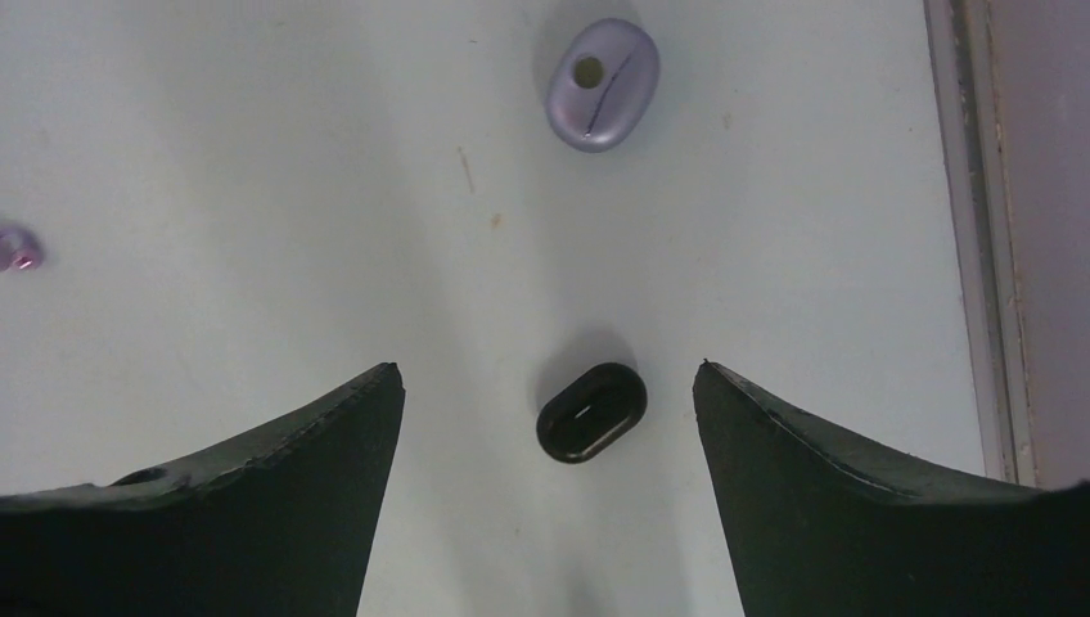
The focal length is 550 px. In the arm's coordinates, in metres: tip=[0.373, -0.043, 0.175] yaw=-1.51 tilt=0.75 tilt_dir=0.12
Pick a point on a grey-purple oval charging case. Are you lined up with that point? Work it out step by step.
Grey-purple oval charging case: pixel (599, 95)
Going straight down, the gripper lands at: (566, 302)
Error right in the image ≈ 0.017 m
Error up in the image ≈ 0.102 m
Image right, in the arm's axes = (cos(yaw), sin(yaw)) = (cos(-1.51), sin(-1.51)) = (0.061, -0.998)
Image up, in the arm's axes = (-sin(yaw), cos(yaw)) = (0.998, 0.061)
Move = error right × image right + error up × image up = 0.017 × (0.061, -0.998) + 0.102 × (0.998, 0.061) = (0.103, -0.011) m
Goal = tip + move = (0.373, -0.043) + (0.103, -0.011) = (0.476, -0.054) m
Distance to move = √(0.103² + (-0.011)²) = 0.104 m
Lined up (within 0.02 m)? 0.104 ≥ 0.02, so no
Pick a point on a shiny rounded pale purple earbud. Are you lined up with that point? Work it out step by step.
Shiny rounded pale purple earbud: pixel (21, 250)
Going straight down, the gripper lands at: (566, 302)
Error right in the image ≈ -0.316 m
Error up in the image ≈ 0.030 m
Image right, in the arm's axes = (cos(yaw), sin(yaw)) = (cos(-1.51), sin(-1.51)) = (0.061, -0.998)
Image up, in the arm's axes = (-sin(yaw), cos(yaw)) = (0.998, 0.061)
Move = error right × image right + error up × image up = -0.316 × (0.061, -0.998) + 0.030 × (0.998, 0.061) = (0.011, 0.317) m
Goal = tip + move = (0.373, -0.043) + (0.011, 0.317) = (0.384, 0.274) m
Distance to move = √(0.011² + 0.317²) = 0.317 m
Lined up (within 0.02 m)? 0.317 ≥ 0.02, so no
